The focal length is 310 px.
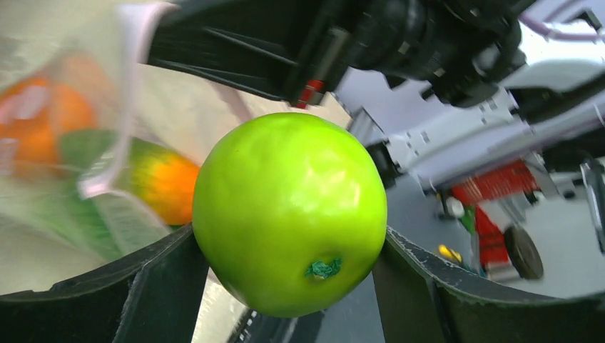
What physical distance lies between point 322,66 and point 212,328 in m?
0.360

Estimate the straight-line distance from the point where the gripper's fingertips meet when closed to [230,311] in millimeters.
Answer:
319

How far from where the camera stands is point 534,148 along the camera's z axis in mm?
720

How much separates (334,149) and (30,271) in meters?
0.353

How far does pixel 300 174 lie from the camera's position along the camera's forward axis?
0.317 feet

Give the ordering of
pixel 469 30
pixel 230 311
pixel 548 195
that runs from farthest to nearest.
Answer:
1. pixel 548 195
2. pixel 230 311
3. pixel 469 30

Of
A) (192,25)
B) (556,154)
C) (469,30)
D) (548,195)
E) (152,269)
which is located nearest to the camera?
(152,269)

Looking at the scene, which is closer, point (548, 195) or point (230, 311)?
point (230, 311)

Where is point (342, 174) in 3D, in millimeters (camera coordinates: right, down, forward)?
(12, 1, 101)

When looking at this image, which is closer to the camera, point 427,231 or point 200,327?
point 200,327

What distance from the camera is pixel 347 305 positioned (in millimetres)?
536

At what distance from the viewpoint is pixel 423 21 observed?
0.595ft

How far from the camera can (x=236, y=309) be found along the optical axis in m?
0.415

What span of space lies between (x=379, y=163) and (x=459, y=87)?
31.0 centimetres

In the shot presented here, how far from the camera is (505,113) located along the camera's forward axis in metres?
0.437

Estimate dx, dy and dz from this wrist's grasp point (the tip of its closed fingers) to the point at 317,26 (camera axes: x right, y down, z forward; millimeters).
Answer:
(13, -97, 3)

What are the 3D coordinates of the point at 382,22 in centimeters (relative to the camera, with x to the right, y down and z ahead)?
(4.0, -7.9, 16.1)

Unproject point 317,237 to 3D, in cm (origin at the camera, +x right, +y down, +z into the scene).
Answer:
(0.3, 2.0, 9.4)

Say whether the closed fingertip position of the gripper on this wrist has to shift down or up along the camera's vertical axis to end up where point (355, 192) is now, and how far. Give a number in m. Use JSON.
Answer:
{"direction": "up", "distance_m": 0.018}

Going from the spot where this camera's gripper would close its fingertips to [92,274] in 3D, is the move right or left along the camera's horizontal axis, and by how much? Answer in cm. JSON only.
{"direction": "left", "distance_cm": 4.9}

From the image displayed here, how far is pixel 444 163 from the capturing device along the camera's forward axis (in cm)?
86.3

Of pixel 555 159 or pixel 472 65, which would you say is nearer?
pixel 472 65

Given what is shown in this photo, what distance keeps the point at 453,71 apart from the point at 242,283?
222mm

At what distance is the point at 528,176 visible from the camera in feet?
2.647

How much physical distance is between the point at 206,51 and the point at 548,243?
297.0cm

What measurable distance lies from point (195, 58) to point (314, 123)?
0.077m

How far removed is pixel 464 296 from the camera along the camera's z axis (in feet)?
0.202
